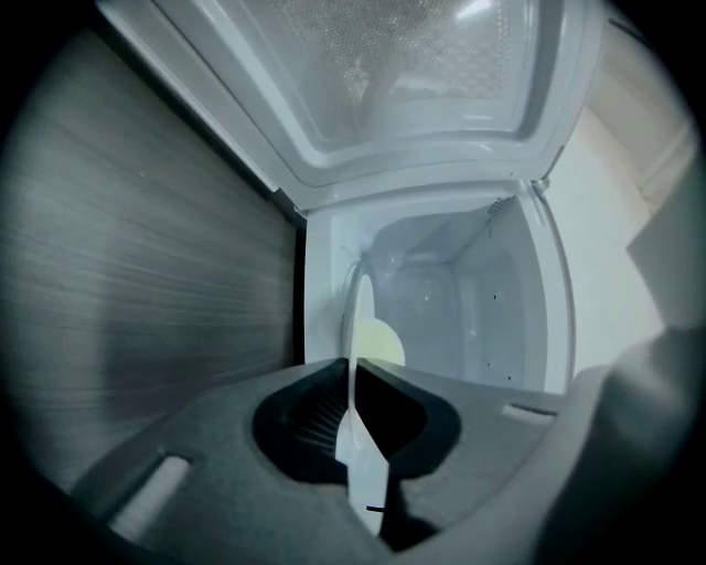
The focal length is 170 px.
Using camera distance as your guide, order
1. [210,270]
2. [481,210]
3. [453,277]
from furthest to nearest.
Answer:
[453,277] > [481,210] > [210,270]

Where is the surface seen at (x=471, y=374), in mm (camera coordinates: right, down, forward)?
(226, 179, 254)

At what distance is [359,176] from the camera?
121 millimetres

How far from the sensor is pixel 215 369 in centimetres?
8.0

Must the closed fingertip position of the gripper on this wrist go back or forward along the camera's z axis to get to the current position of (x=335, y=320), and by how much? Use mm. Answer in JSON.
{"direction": "forward", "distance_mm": 39}

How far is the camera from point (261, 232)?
13.1 cm

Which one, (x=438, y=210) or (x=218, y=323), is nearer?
(x=218, y=323)

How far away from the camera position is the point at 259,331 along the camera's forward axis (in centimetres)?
12.0

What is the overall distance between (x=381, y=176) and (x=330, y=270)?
93 mm

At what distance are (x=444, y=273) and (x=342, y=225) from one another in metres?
0.275

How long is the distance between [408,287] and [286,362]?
0.971ft

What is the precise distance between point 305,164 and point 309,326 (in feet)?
0.441

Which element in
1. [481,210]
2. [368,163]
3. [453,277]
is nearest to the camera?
[368,163]

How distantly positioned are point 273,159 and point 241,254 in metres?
0.076

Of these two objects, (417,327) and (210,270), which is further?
(417,327)

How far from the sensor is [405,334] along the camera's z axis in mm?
348

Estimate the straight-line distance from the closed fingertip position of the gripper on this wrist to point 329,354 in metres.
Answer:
0.043

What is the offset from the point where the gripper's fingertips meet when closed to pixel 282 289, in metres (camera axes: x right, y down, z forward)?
(-0.076, -0.045, 0.043)

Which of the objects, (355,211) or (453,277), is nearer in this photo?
(355,211)

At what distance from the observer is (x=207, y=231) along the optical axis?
0.278 ft

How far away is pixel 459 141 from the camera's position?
83mm

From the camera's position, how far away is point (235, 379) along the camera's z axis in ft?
0.301

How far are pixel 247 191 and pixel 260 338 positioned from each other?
12.1 centimetres

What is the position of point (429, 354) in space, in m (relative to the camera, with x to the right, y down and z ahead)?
(0.164, 0.159, 0.323)

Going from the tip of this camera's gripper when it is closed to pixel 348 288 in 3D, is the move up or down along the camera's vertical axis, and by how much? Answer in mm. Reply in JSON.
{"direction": "up", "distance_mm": 45}

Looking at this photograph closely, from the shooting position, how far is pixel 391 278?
377 mm

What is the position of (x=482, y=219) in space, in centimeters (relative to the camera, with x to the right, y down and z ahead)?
(14.6, -7.0, 15.4)
